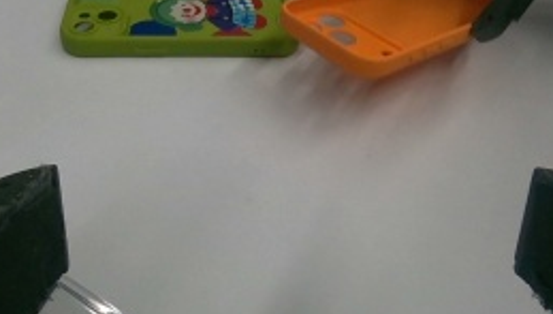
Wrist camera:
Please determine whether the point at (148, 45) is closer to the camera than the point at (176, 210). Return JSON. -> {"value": false}
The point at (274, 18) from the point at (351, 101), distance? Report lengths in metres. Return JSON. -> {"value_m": 0.081}
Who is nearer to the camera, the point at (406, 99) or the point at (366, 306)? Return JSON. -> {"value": "point at (366, 306)"}
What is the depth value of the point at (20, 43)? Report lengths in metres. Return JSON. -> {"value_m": 0.278}
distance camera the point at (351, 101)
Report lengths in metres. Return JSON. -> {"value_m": 0.284}
